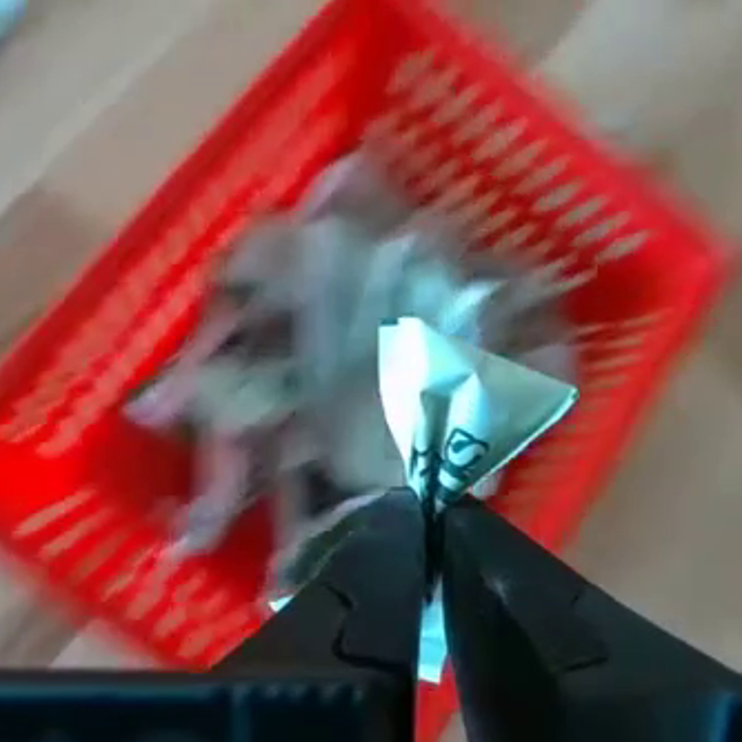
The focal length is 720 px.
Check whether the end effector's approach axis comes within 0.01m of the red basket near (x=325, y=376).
nope
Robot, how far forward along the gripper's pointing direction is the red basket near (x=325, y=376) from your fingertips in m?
0.079m
